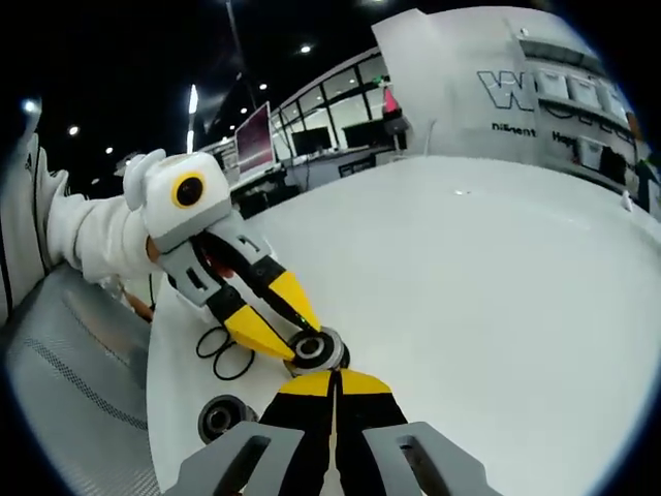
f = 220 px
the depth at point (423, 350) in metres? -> The depth is 0.13 m.
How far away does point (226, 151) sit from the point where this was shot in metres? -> 4.55 m or so.
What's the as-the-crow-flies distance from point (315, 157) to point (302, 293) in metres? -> About 2.68 m, straight-line.
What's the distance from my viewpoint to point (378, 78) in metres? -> Maybe 2.36 m.
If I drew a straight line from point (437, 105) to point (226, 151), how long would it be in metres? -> That's roughly 4.94 m.
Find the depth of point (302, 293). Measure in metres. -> 0.15 m or so.
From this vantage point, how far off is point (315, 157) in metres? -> Roughly 2.48 m from the viewpoint.
